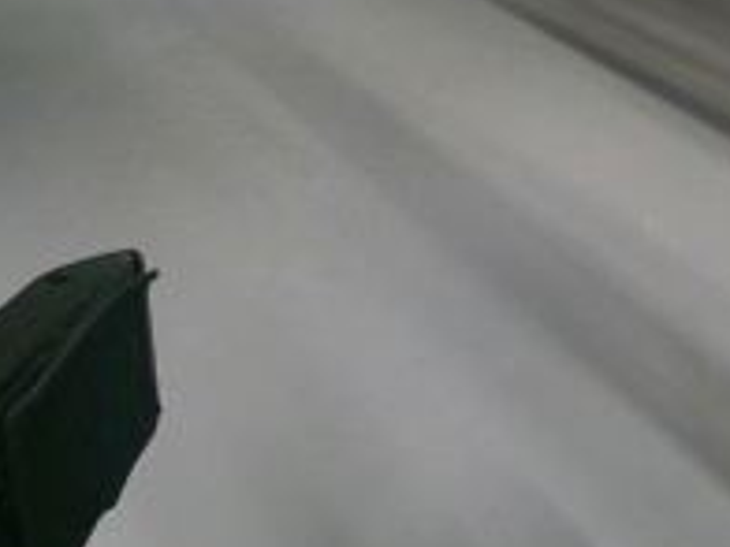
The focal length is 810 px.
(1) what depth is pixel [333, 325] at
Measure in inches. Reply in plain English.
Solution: The camera is separated from pixel [333, 325] by 6.7 in.
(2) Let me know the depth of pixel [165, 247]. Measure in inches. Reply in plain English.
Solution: From where the picture was taken, pixel [165, 247] is about 7.6 in away.
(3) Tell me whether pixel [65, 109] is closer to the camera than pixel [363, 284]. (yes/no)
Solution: No
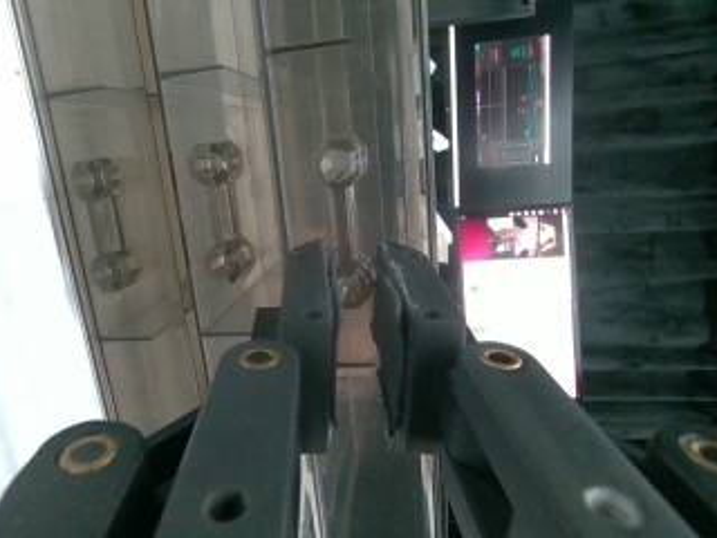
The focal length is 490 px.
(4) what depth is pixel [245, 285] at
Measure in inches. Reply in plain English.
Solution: The camera is separated from pixel [245, 285] by 4.6 in.
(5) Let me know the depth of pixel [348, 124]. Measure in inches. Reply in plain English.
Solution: From where the picture was taken, pixel [348, 124] is about 3.9 in away.
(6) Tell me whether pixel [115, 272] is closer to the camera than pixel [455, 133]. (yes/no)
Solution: Yes
